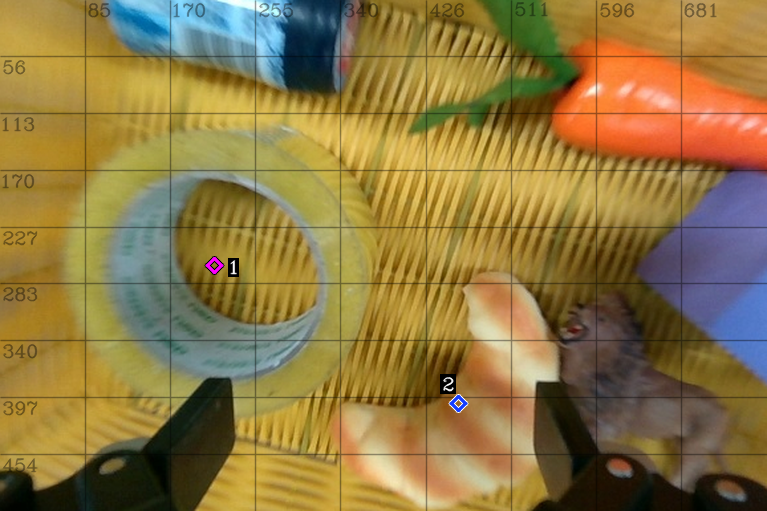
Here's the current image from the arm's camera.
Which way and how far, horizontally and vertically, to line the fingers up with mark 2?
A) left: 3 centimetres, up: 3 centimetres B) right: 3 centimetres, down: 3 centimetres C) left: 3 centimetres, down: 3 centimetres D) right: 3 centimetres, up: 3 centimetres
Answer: B
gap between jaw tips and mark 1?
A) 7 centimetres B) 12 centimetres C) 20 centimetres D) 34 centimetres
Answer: B
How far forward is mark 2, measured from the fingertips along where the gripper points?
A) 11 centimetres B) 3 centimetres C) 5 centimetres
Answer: C
